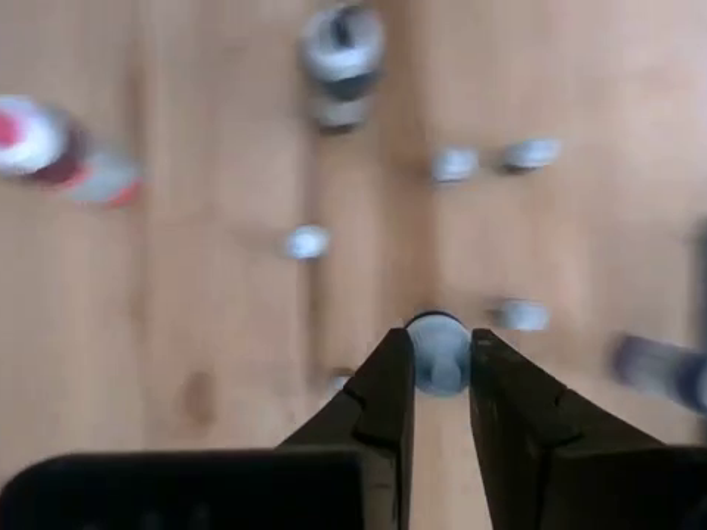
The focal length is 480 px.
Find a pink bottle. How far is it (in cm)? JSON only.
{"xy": [25, 142], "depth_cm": 19.0}
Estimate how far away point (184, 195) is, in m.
0.288
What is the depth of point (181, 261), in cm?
28.6
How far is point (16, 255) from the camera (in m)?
0.273
